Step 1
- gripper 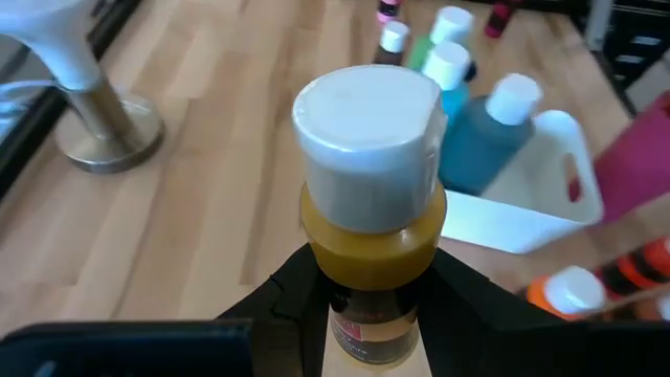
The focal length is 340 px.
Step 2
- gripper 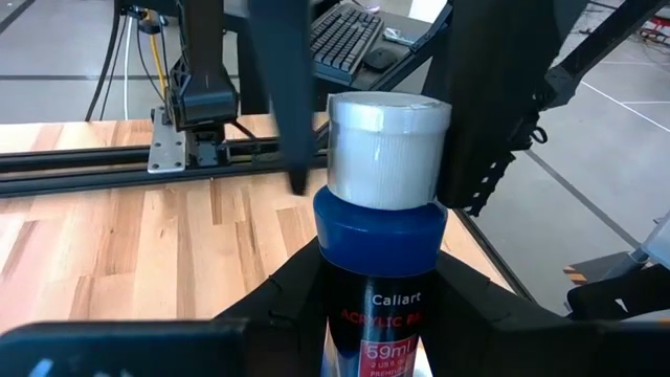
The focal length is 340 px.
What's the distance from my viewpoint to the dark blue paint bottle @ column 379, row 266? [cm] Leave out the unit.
7.3
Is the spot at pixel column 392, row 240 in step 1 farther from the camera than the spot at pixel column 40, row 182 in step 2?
no
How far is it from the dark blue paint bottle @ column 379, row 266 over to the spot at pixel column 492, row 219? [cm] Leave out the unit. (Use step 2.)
191.3
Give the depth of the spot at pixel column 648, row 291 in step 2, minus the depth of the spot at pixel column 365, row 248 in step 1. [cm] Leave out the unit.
65.8
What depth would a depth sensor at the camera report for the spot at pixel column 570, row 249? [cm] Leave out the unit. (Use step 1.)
35.0
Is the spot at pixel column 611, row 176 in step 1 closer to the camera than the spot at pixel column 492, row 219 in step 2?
yes
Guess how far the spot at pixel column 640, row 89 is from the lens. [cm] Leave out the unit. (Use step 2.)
361.9
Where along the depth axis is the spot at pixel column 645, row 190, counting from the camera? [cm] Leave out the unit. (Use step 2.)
220.9
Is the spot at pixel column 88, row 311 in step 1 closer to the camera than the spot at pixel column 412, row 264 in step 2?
no
